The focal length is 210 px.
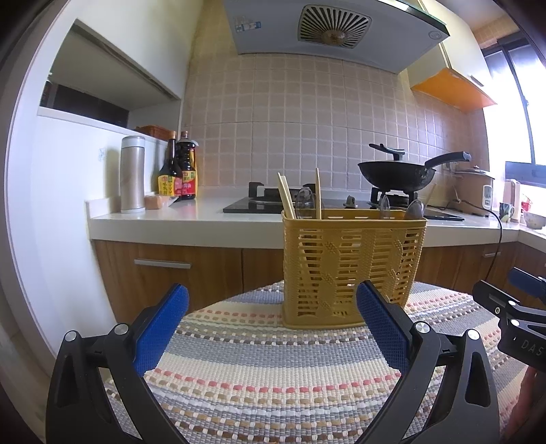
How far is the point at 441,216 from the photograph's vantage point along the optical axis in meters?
0.48

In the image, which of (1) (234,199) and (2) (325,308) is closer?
(2) (325,308)

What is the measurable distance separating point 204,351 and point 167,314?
0.16m

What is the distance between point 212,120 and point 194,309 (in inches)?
32.61

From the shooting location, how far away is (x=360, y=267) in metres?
0.22

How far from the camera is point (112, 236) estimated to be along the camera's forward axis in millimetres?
372

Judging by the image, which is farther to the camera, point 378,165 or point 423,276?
point 378,165

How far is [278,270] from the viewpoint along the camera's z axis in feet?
1.31

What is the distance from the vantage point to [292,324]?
0.817 feet

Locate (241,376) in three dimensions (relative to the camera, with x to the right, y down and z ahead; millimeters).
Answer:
(-32, 152, 172)

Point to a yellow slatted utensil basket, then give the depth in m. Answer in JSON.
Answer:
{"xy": [353, 266], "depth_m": 0.223}

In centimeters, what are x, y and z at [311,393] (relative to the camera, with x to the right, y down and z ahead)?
(3.6, 15.7, 14.9)

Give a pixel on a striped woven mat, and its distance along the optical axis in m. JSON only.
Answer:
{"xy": [273, 369], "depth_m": 0.183}

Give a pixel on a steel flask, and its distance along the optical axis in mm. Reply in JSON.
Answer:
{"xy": [131, 174], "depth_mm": 432}

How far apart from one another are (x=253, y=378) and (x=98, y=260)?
0.49m

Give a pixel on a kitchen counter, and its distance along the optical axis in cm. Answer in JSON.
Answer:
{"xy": [170, 219], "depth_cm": 37.8}

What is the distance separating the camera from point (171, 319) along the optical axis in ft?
0.29

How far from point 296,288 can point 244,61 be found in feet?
3.52

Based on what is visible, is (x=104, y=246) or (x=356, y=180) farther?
(x=356, y=180)

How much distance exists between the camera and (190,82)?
0.82 metres

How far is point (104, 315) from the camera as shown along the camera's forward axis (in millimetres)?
390

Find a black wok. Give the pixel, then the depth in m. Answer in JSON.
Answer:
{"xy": [397, 174], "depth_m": 0.571}
